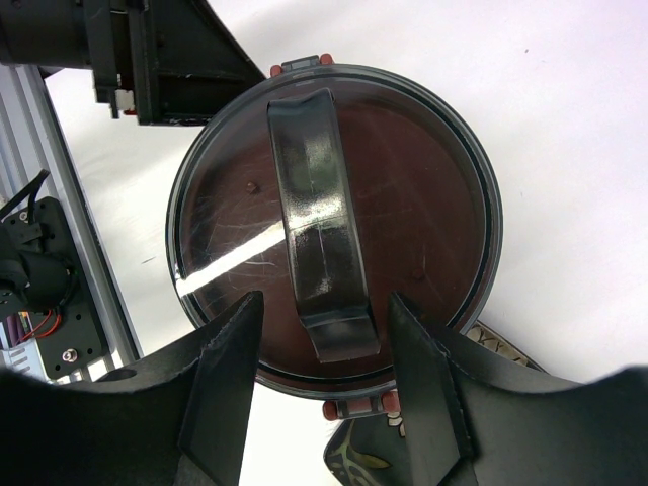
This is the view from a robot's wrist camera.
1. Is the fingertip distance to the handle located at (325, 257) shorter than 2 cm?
no
